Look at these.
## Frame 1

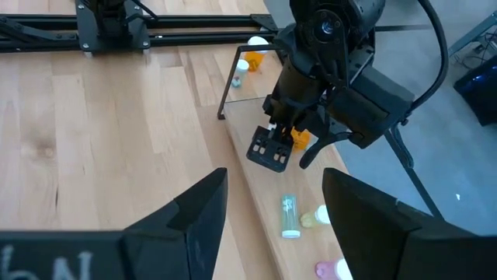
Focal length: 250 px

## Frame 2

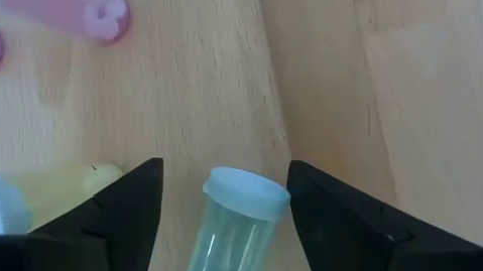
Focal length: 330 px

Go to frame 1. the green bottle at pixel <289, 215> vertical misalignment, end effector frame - 0.21 metres down
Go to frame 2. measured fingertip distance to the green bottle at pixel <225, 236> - 0.02 metres
